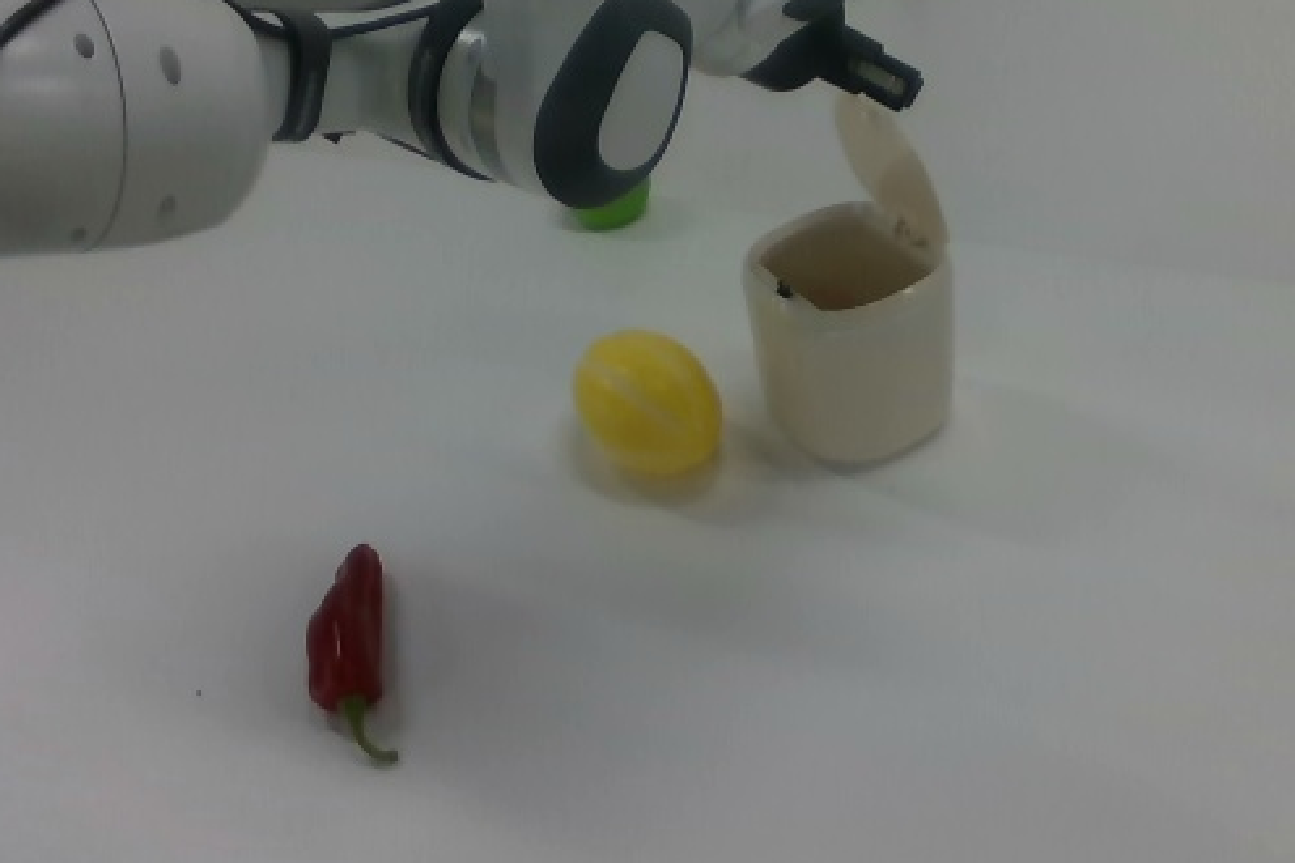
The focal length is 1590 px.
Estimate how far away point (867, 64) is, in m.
0.912
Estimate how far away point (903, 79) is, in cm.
91.1
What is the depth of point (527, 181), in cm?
78.0
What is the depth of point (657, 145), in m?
0.786
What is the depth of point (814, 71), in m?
0.896
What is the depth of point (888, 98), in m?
0.915
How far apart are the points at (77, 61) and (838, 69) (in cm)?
45.3
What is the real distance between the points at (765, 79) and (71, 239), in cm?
41.4
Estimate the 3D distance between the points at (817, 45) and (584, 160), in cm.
18.5
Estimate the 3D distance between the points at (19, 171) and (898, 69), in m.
0.507
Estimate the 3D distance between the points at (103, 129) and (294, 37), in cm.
19.5
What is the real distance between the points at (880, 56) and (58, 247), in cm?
51.6
